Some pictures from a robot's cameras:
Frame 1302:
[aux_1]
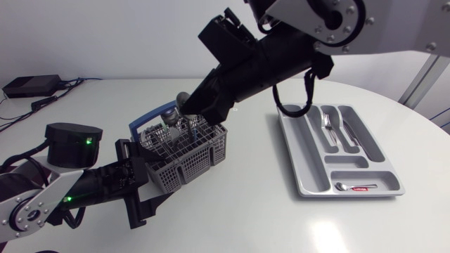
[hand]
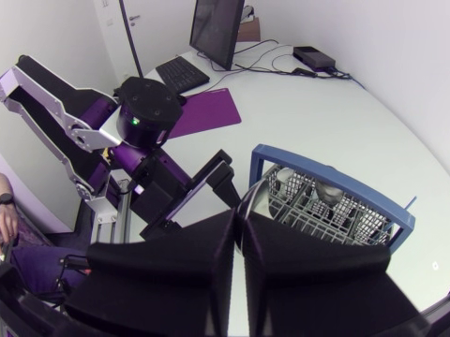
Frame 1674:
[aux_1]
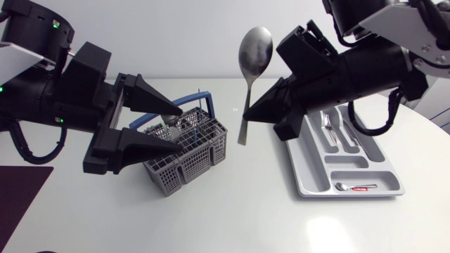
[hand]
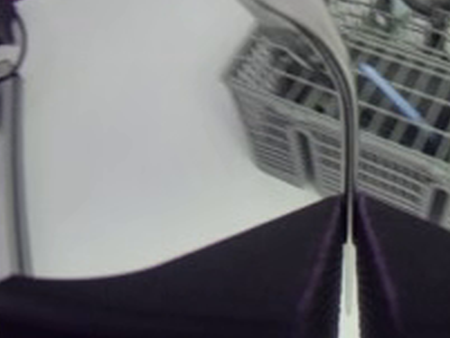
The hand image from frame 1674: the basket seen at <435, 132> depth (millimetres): 282
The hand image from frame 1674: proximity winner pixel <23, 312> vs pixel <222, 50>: pixel <23, 312>
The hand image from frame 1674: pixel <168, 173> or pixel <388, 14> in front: pixel <388, 14>
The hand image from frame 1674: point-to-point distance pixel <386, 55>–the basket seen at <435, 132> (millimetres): 68
